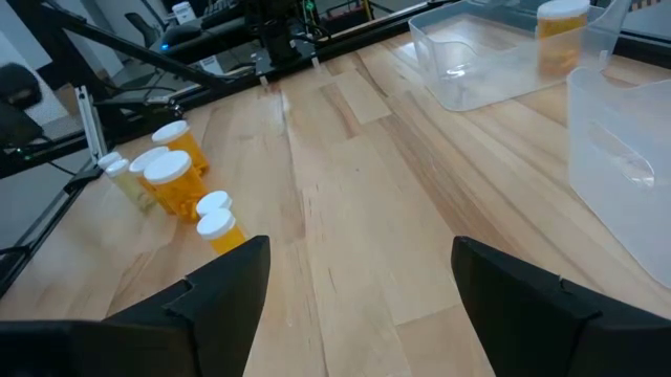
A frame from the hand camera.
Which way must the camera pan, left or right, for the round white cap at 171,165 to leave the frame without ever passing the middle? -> Right.
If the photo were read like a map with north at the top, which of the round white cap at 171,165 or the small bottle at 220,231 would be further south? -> The small bottle.
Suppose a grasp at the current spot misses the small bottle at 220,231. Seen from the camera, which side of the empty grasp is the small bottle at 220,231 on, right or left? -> Left.
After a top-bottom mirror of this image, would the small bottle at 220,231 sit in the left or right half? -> Left.
